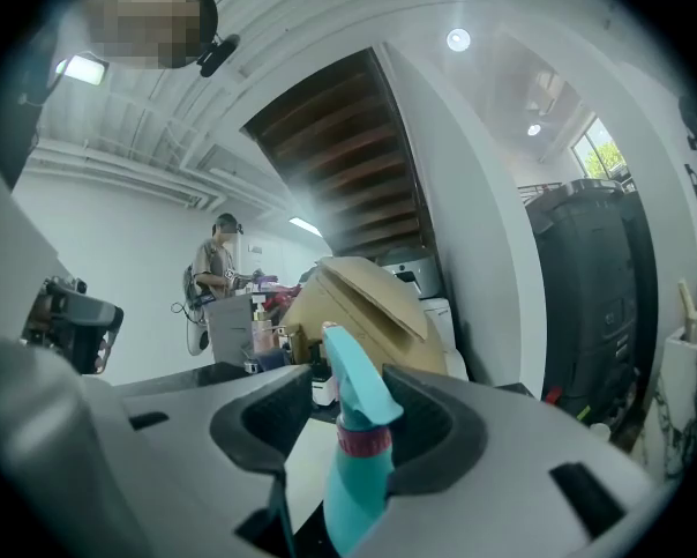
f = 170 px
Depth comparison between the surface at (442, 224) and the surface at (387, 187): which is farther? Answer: the surface at (387, 187)
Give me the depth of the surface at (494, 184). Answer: 16.3 inches
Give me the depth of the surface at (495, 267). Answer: 20.4 inches
